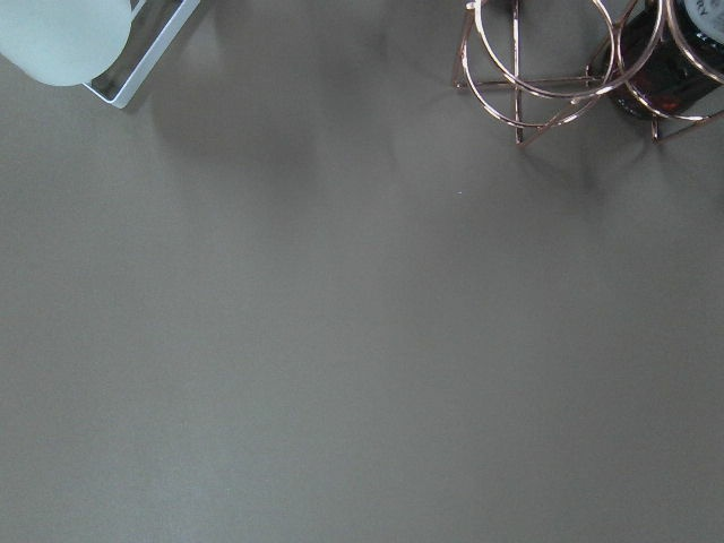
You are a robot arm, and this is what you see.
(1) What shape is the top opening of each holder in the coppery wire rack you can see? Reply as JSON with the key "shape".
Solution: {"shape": "circle"}
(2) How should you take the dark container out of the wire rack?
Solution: Grip it gently and lift it along its axis so it clears the wires without dragging the rack.
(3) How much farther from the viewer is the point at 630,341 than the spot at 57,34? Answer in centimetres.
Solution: about 10.8 centimetres
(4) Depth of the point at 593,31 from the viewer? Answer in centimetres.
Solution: about 35.0 centimetres
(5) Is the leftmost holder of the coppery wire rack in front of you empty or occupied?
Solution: Empty
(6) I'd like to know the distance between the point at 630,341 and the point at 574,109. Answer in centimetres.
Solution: about 16.2 centimetres
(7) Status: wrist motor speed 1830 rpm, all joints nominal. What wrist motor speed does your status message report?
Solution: My status message reports a wrist motor speed of 1830 rpm.
